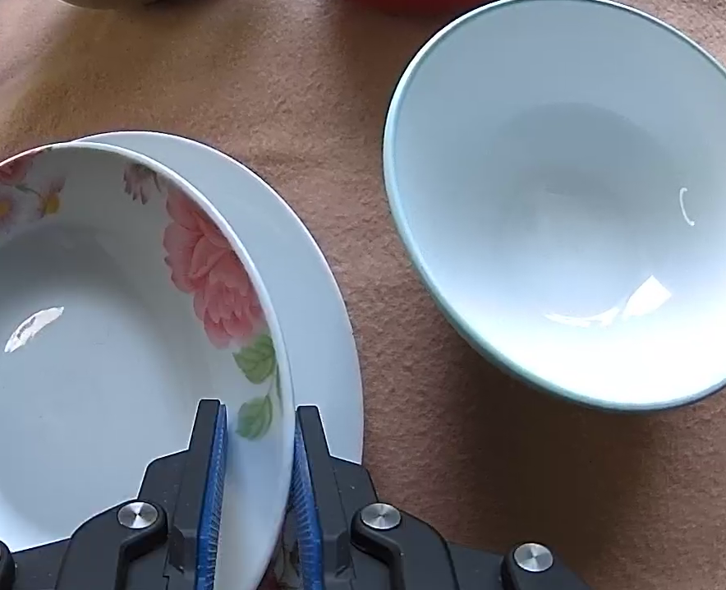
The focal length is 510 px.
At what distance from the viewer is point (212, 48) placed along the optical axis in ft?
0.65

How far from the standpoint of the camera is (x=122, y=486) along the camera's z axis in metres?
0.14

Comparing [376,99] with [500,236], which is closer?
[500,236]

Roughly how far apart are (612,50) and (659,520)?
14.0 cm

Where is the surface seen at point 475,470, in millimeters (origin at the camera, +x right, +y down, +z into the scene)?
(36, 52, 144)

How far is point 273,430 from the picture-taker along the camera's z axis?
11.0 centimetres

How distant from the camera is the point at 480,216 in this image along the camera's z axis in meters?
0.14

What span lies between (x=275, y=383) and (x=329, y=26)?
155 millimetres

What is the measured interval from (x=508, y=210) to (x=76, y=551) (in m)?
0.14

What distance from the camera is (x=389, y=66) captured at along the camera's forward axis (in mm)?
182

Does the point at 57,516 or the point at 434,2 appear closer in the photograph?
the point at 57,516

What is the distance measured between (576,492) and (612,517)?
0.052 ft

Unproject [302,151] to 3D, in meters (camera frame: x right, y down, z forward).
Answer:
(-0.021, -0.052, 0.179)

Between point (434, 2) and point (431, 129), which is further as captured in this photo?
point (434, 2)

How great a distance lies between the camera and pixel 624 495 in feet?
0.45

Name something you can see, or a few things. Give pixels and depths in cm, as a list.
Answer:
- pale green bowl (594,231): 14.4 cm
- pink-rose floral plate (76,346): 15.1 cm
- larger white floral plate (323,305): 13.3 cm

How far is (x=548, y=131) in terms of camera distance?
141 millimetres

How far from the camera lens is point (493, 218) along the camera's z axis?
0.14 meters
